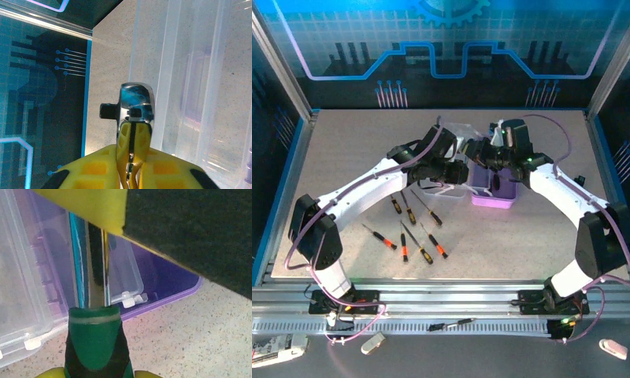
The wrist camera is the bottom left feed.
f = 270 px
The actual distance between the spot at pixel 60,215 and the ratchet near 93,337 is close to 16.3 cm.
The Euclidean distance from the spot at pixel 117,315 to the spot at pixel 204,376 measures 32.2 cm.
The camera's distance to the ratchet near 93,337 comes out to 7.3 cm.
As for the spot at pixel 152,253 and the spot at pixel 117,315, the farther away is the spot at pixel 152,253.
